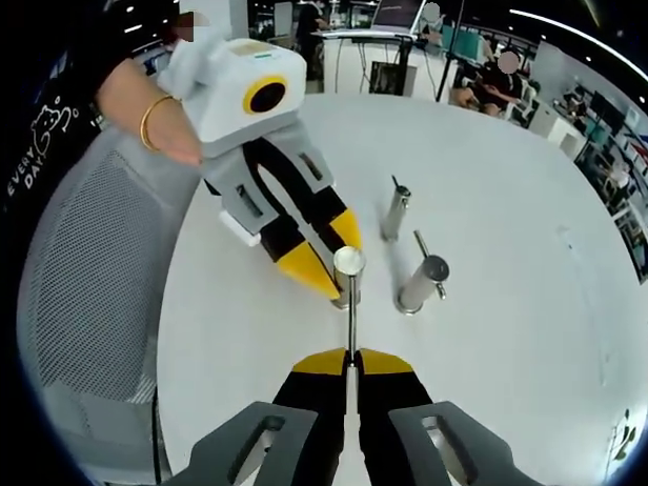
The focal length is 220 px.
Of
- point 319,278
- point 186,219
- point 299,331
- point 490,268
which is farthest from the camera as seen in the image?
point 186,219

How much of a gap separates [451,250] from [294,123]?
0.194 metres

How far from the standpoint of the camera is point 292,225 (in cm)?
14.5

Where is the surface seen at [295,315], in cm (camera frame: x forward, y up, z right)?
(18.0, -6.0, -2.5)

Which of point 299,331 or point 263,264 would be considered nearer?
point 299,331

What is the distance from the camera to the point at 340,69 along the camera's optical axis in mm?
1525

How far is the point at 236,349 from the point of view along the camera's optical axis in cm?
16.2

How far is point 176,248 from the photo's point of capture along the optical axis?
0.221 metres

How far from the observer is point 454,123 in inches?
15.30

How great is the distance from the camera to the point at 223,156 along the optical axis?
13.0cm

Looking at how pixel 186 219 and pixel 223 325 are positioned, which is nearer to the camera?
pixel 223 325

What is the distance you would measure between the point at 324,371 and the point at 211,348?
0.443 ft

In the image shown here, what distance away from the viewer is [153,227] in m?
0.249

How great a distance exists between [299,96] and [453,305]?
211mm

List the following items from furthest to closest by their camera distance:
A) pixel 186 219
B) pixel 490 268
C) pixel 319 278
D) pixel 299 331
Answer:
pixel 186 219
pixel 490 268
pixel 299 331
pixel 319 278

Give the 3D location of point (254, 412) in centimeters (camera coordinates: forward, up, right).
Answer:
(5.0, -5.0, -2.2)

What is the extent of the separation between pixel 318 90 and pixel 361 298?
2866mm

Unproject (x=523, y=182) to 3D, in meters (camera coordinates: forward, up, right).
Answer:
(0.284, 0.121, 0.371)

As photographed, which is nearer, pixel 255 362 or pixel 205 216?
pixel 255 362

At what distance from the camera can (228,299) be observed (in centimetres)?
18.8

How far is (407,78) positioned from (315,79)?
68.09 inches

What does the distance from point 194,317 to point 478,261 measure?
0.295 m

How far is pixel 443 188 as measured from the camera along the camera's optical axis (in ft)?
0.857
